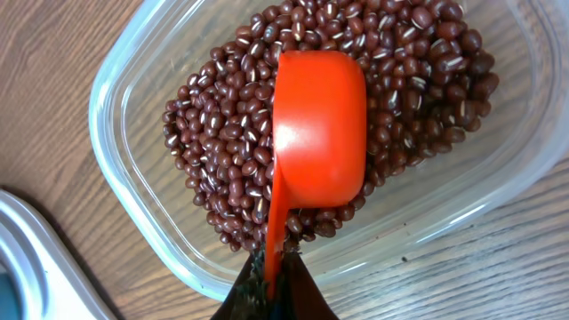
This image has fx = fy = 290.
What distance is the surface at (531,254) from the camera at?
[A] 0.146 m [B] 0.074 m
[A]

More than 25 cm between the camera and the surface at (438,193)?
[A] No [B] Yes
[A]

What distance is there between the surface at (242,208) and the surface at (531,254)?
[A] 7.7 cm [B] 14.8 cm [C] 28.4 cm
[B]

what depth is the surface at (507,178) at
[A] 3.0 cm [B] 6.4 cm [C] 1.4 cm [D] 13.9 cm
[D]

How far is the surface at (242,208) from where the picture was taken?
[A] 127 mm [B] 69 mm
[A]

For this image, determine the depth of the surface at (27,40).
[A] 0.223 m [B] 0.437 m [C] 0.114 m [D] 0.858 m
[A]

